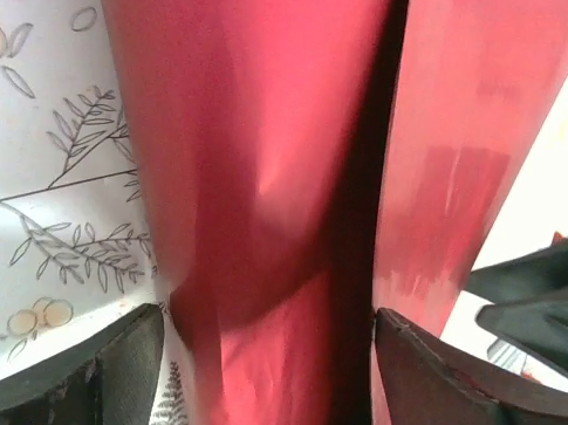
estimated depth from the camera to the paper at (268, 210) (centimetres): 13
